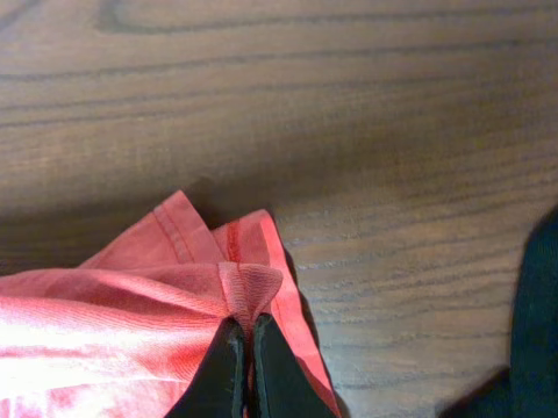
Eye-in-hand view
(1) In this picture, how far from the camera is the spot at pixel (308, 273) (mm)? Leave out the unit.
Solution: 188
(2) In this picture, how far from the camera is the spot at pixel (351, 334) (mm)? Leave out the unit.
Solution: 181
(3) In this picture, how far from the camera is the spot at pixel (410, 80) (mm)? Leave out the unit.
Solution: 181
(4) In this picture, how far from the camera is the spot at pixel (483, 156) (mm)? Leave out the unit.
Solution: 172
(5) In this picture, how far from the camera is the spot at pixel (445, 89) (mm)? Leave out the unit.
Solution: 177
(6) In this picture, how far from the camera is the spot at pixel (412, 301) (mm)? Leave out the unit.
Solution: 176
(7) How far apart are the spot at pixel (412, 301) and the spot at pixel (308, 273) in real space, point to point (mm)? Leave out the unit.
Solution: 48
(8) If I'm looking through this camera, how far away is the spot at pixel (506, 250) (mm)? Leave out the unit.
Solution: 169
